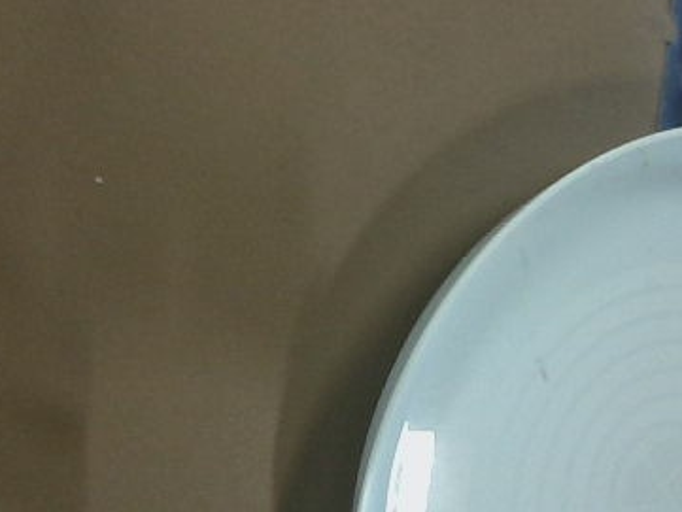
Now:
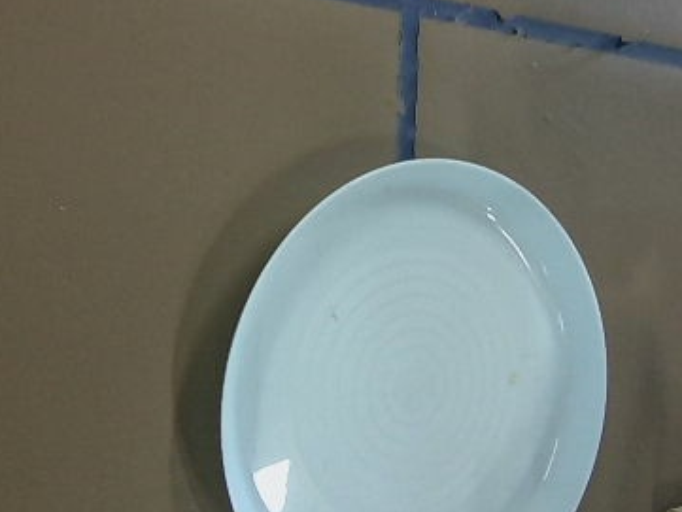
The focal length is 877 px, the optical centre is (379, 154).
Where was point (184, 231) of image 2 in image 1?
[310, 223]
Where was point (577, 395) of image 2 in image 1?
out of view
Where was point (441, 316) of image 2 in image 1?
out of view
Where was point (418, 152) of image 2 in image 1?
out of view
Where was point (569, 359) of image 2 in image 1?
out of view
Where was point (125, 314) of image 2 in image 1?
[208, 358]
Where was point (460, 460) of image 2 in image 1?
out of view
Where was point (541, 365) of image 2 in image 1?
out of view
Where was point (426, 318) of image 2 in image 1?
out of view
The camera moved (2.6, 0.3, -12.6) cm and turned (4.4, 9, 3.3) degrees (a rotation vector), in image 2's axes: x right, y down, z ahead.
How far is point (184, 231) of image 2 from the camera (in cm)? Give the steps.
Match in image 1: (310, 223)
Lens distortion: small
With the camera's turn undone = (310, 223) rotated by (-4.4, -9, -3.3) degrees = (173, 302)
Shift in y = 302 - 231 = 71 px
Pixels from centre = 302 - 154 = 148 px
Depth = (focal length * move down - pixels from centre * move ahead) / shift = (877 * 0.3 - 148 * (-12.6)) / 71 = (263.1 - (-1864.8)) / 71 = 2127.9 / 71 = 30.0 cm
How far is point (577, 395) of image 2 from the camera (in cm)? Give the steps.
Match in image 1: out of view, so can't triangulate
Depth by eye ~ 38.2 cm
